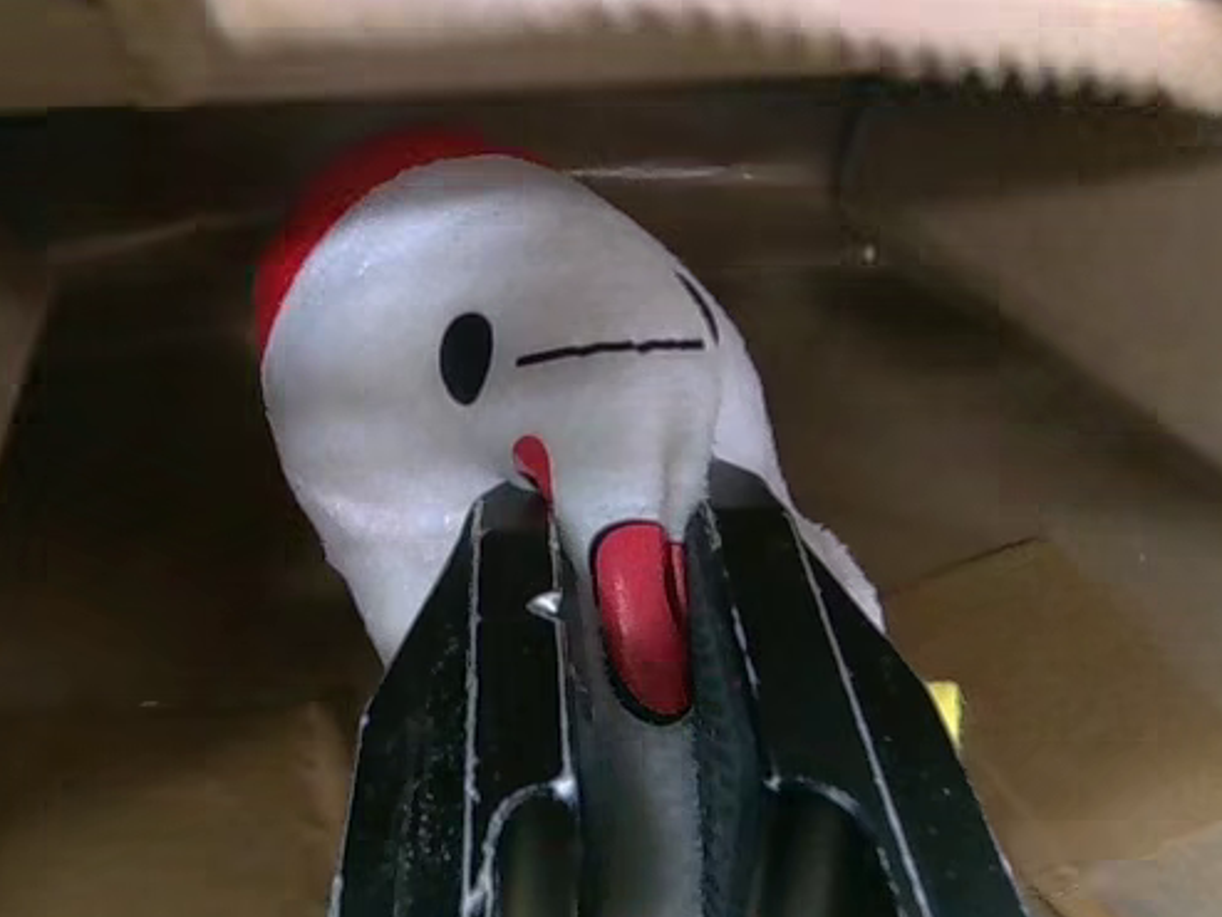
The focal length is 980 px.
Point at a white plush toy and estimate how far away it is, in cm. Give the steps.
Location: (477, 328)
Edges: (322, 539), (731, 327)
Apparent size = sqrt((731 - 322)^2 + (539 - 327)^2) = 461 px
Physical size: about 5.3 cm
Depth = focal length * physical size / apparent size = 980 * 5.3 / 461 = 11.3 cm
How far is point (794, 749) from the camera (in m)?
0.063
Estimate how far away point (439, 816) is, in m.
0.061
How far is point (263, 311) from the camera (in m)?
0.125
